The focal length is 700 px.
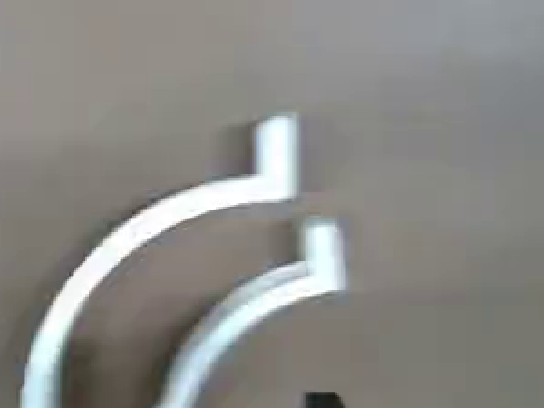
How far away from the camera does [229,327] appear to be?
0.25 m

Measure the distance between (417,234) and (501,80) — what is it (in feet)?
0.20

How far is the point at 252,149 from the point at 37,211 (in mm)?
80

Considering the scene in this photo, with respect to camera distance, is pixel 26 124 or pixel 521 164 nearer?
pixel 26 124

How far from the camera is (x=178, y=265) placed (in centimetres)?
25.3

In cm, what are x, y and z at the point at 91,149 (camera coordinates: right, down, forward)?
(-6.4, -1.9, 24.4)

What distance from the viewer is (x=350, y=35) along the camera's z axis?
0.814ft

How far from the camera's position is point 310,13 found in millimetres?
245

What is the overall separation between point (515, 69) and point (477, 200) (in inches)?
1.87

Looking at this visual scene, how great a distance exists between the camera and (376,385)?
0.27 metres

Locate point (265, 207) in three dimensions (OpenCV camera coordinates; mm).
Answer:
(-3, 1, 253)

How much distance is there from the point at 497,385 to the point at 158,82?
165 millimetres

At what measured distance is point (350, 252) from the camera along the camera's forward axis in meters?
0.26

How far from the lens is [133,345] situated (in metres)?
0.26

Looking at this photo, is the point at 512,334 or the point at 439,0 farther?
the point at 512,334

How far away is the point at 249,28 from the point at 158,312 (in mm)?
107

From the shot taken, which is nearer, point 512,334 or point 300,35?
point 300,35

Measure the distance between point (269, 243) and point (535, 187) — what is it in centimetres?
9.6

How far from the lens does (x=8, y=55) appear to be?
23.6 cm

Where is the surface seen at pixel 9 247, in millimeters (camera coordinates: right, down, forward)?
(-95, 16, 245)

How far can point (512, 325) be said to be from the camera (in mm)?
269
